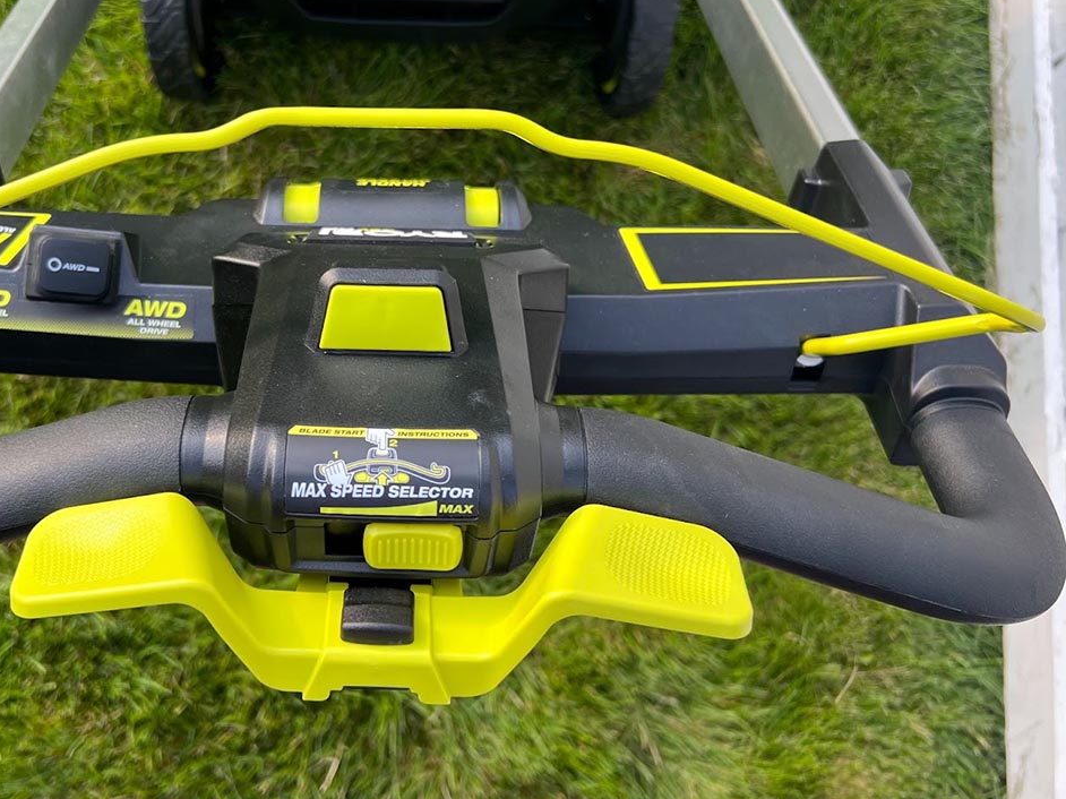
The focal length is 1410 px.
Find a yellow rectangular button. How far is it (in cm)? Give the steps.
Pixel: (386, 318)
Edge pixels: (326, 318), (447, 319)
Apparent span = sqrt((447 - 326)^2 + (319 - 318)^2) = 121 px
True span: about 5.3 cm
Distance = focal length * true span / apparent span = 1410 * 5.3 / 121 = 61.8 cm
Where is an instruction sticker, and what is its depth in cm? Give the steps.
Pixel: (383, 471)
Edge pixels: (284, 469), (480, 475)
Apparent span = sqrt((480 - 284)^2 + (475 - 469)^2) = 196 px
True span: about 7.8 cm
Distance = focal length * true span / apparent span = 1410 * 7.8 / 196 = 56.1 cm
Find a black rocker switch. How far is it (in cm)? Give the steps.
Pixel: (72, 265)
Edge pixels: (28, 266), (117, 264)
Apparent span = sqrt((117 - 28)^2 + (266 - 264)^2) = 89 px
True span: about 4.5 cm
Distance = focal length * true span / apparent span = 1410 * 4.5 / 89 = 71.3 cm
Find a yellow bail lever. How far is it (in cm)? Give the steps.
Pixel: (444, 618)
Edge pixels: (15, 585), (748, 607)
Apparent span = sqrt((748 - 15)^2 + (607 - 585)^2) = 733 px
True span: about 28.7 cm
Distance = focal length * true span / apparent span = 1410 * 28.7 / 733 = 55.2 cm
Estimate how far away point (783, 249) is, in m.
0.75
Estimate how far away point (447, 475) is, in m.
0.56
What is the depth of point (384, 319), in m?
0.61
